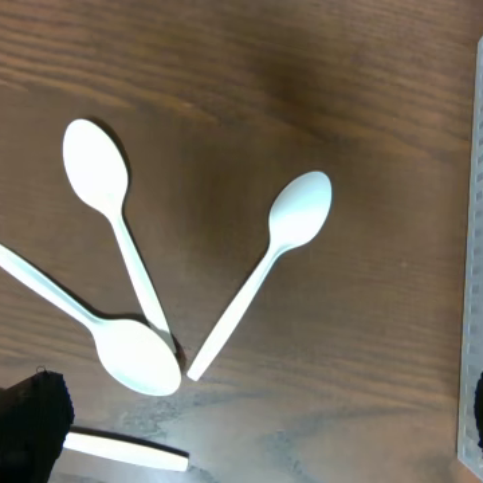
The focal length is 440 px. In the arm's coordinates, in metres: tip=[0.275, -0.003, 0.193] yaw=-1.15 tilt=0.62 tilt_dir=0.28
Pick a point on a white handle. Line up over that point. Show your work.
White handle: pixel (15, 266)
Going straight down, the gripper lands at: (234, 339)
Error right in the picture ≈ -0.147 m
Error up in the picture ≈ 0.046 m
Picture right, in the arm's axes = (cos(yaw), sin(yaw)) = (cos(-1.15), sin(-1.15)) = (0.408, -0.913)
Picture up, in the arm's axes = (-sin(yaw), cos(yaw)) = (0.913, 0.408)
Move = error right × picture right + error up × picture up = -0.147 × (0.408, -0.913) + 0.046 × (0.913, 0.408) = (-0.018, 0.153) m
Target = tip + move = (0.275, -0.003) + (-0.018, 0.153) = (0.257, 0.150) m
Distance to move = √((-0.018)² + 0.153²) = 0.154 m
Lined up to begin with (within 0.02 m)? 0.154 ≥ 0.02, so no
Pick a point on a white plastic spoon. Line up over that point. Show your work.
White plastic spoon: pixel (301, 205)
Going straight down, the gripper lands at: (234, 339)
Error right in the picture ≈ 0.045 m
Error up in the picture ≈ 0.093 m
Picture right, in the arm's axes = (cos(yaw), sin(yaw)) = (cos(-1.15), sin(-1.15)) = (0.408, -0.913)
Picture up, in the arm's axes = (-sin(yaw), cos(yaw)) = (0.913, 0.408)
Move = error right × picture right + error up × picture up = 0.045 × (0.408, -0.913) + 0.093 × (0.913, 0.408) = (0.103, -0.003) m
Target = tip + move = (0.275, -0.003) + (0.103, -0.003) = (0.378, -0.006) m
Distance to move = √(0.103² + (-0.003)²) = 0.103 m
Lined up to begin with (within 0.02 m)? 0.103 ≥ 0.02, so no
